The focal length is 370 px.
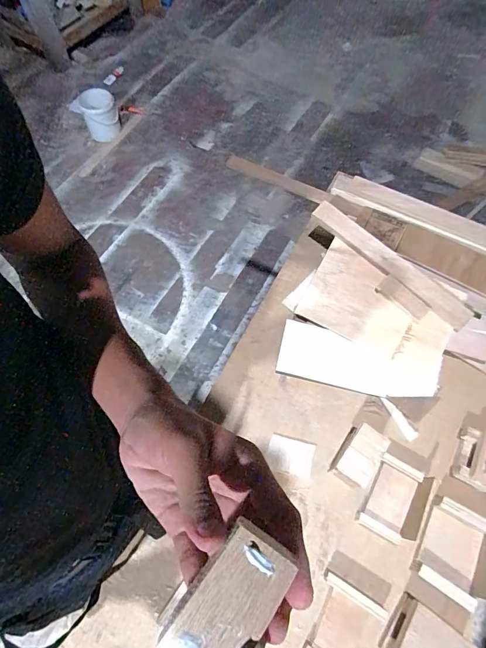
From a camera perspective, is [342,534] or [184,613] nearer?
[184,613]

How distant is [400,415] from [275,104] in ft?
6.775

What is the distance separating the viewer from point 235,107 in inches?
83.89

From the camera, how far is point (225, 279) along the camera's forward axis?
1.679 meters

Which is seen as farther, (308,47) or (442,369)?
(308,47)

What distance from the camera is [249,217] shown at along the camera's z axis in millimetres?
1783

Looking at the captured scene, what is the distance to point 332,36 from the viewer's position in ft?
7.171

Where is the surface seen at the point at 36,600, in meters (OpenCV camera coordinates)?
(-0.208, 0.278, 0.376)

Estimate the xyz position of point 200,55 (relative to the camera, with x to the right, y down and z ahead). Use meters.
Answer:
(-0.262, -1.655, 2.306)

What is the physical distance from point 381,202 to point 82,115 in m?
1.835

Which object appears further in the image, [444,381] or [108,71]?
[108,71]

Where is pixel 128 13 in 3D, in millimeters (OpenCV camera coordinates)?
(-687, -1861, 2244)

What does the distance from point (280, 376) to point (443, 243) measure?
17.37 inches

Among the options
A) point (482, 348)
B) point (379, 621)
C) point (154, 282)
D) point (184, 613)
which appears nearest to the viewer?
point (184, 613)

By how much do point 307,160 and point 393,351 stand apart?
5.186 ft

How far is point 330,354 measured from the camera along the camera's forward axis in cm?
70.4

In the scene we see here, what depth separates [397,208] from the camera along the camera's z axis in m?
0.807

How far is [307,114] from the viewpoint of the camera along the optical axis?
6.916 feet

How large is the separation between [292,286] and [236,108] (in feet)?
5.782

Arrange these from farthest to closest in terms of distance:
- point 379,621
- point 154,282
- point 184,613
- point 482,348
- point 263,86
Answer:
1. point 263,86
2. point 154,282
3. point 482,348
4. point 379,621
5. point 184,613

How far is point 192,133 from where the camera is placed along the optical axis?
2016 mm

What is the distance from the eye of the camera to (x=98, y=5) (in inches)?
84.36

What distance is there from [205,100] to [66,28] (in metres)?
0.855
